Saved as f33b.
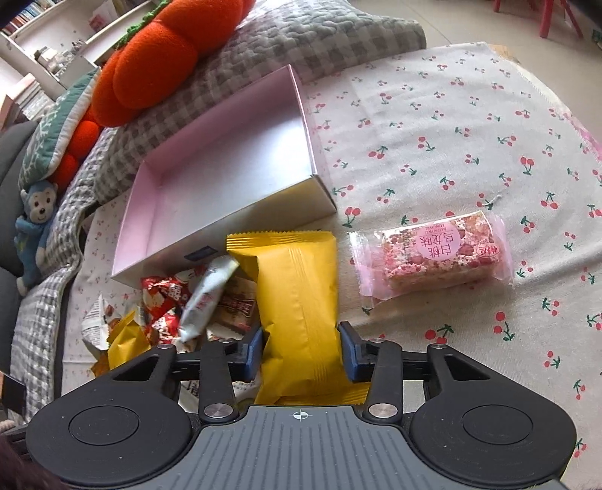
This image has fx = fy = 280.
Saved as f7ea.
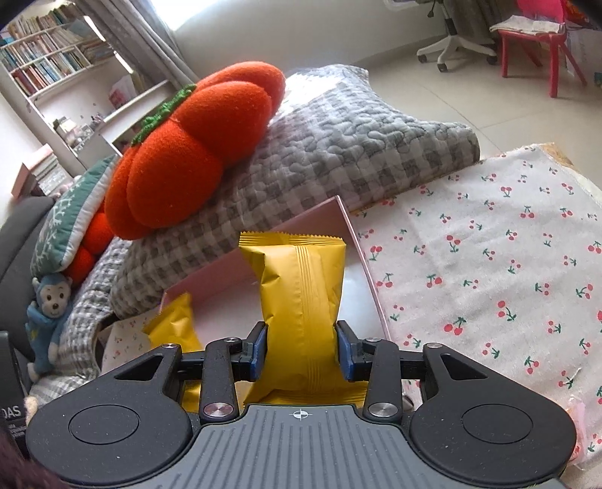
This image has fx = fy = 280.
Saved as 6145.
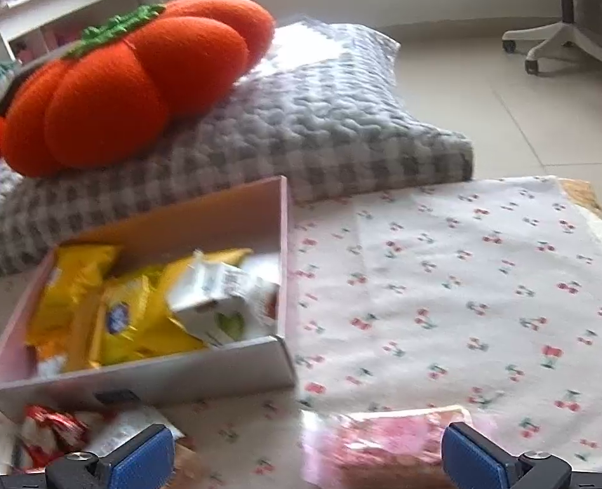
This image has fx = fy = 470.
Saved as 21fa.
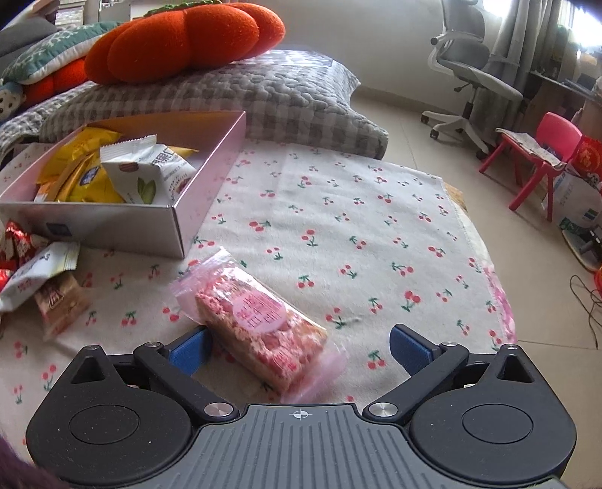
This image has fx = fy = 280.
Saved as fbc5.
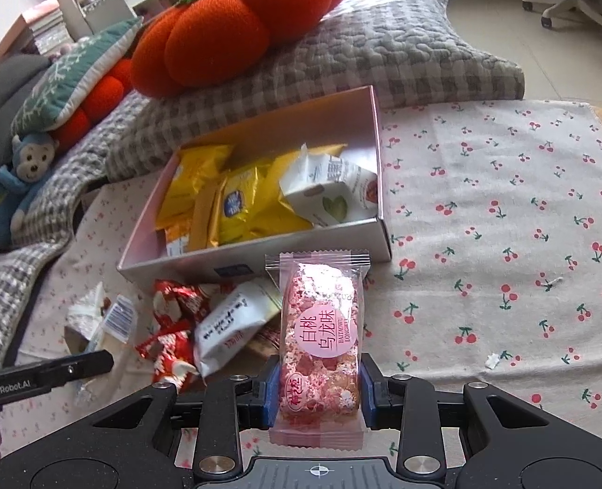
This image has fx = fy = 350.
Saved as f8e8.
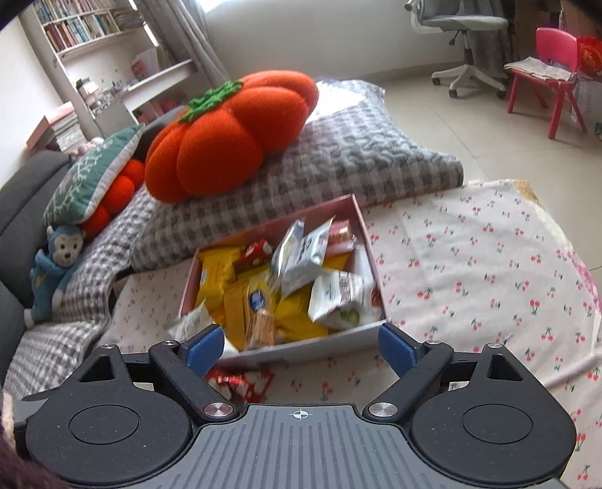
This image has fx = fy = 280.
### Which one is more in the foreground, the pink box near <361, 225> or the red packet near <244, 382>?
red packet

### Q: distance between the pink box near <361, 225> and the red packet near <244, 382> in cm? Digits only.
22.4

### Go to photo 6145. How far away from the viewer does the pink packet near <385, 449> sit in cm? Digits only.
21.5

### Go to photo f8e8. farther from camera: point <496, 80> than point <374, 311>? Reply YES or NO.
YES

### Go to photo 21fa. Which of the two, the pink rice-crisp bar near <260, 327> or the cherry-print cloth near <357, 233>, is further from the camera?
cherry-print cloth

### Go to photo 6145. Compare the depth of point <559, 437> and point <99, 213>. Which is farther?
point <99, 213>

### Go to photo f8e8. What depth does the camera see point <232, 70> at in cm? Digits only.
171.2

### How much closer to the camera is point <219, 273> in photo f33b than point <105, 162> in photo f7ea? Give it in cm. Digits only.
44.7

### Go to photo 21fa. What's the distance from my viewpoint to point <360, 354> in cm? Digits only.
15.4

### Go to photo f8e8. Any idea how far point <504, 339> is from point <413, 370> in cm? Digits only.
22.2

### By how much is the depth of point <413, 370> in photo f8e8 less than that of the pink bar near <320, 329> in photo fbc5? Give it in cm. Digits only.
5.6

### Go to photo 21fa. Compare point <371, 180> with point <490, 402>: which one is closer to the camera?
point <490, 402>

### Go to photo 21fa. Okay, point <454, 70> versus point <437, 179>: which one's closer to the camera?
point <437, 179>

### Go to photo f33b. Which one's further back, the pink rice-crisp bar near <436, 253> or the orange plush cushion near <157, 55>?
orange plush cushion

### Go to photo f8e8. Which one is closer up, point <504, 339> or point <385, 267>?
point <504, 339>

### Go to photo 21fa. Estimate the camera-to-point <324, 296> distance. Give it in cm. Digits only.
17.9

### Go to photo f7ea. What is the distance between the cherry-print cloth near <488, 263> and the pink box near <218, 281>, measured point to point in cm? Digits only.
29.1

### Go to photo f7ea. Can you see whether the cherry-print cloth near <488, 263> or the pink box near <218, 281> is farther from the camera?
pink box

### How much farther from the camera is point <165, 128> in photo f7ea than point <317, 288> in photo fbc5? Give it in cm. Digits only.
17.0

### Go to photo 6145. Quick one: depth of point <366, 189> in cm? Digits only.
45.5

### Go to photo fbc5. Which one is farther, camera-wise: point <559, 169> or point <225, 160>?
point <225, 160>

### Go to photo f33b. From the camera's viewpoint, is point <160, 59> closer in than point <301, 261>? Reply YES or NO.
NO

